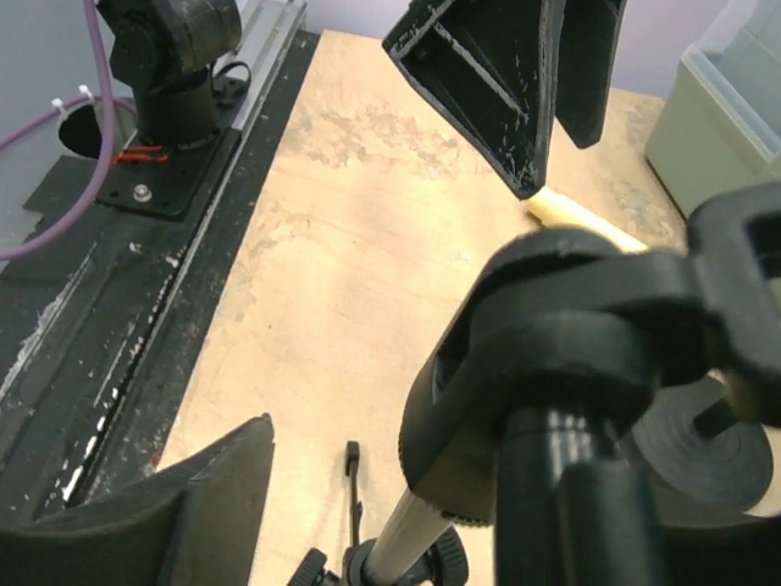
How far do I need to slide sideways to line up with the round-base mic holder seen at (705,451) (cm)?
Answer:
right 21.4cm
What's the approach-axis offset to the round-base mic holder seen at (705,451) from the fingertips (cm)?
Answer:
10.7cm
